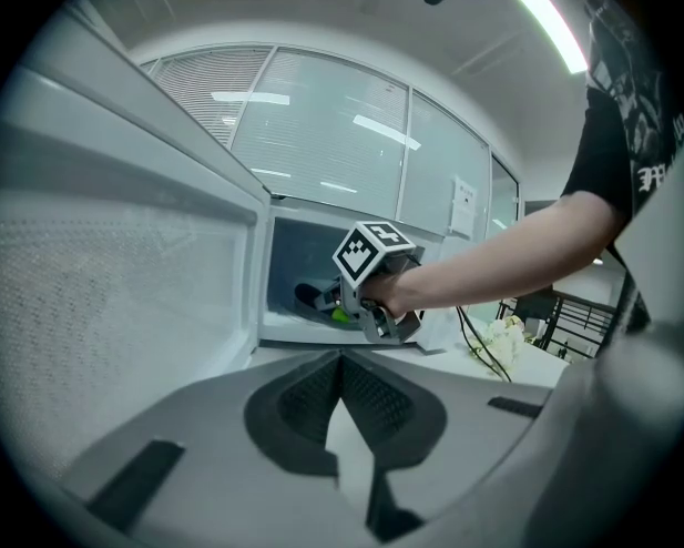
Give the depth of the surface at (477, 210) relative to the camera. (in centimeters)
The camera is 125.0 cm from the surface at (477, 210).
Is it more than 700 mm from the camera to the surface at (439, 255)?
no
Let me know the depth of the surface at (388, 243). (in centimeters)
19.8 cm or so.
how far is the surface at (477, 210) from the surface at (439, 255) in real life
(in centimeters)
Roughly 151.1 cm in a straight line.
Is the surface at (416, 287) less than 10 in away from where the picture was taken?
yes
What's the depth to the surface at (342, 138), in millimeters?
That's 841 mm.
